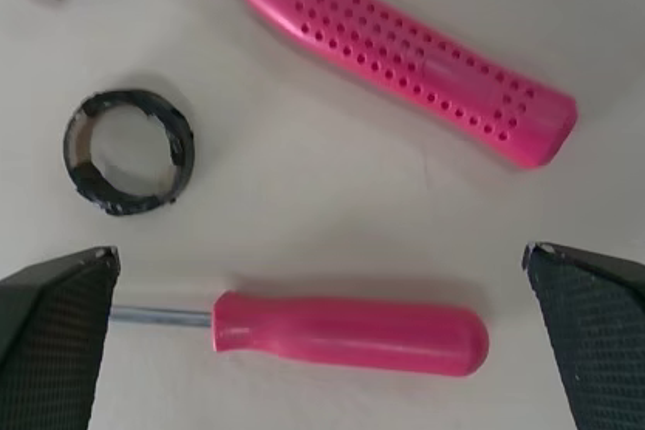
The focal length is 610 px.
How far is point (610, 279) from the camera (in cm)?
7.7
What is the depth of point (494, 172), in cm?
19.0
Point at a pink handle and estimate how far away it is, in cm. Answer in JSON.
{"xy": [517, 115], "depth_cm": 17.3}
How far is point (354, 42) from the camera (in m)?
0.18
